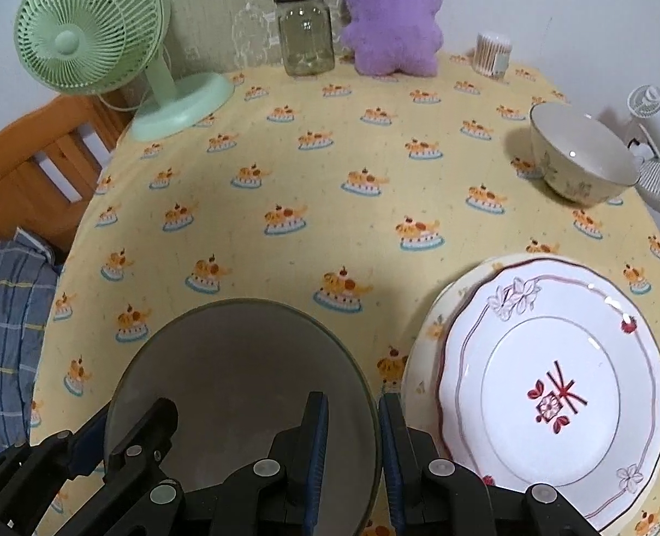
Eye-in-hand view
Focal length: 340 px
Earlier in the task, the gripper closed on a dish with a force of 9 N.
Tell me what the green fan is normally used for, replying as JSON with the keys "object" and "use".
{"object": "green fan", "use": "blowing air to cool people or a room"}

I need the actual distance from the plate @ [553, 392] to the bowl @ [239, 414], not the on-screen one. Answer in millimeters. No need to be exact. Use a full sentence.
Measured point to point, the plate @ [553, 392] and the bowl @ [239, 414] are 190 millimeters apart.

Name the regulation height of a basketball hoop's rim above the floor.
10 feet (about 3.05 m)

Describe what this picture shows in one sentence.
A black robotic gripper reaches over a table with a patterned yellow tablecloth, holding plates, a bowl, a green fan, a glass jar and a purple plush toy.

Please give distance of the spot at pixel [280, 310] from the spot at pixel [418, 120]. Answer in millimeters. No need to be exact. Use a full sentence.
In the real scene, the spot at pixel [280, 310] and the spot at pixel [418, 120] are separated by 320 millimeters, point to point.

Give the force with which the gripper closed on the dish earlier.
9 N

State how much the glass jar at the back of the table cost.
Can't tell from the photo.

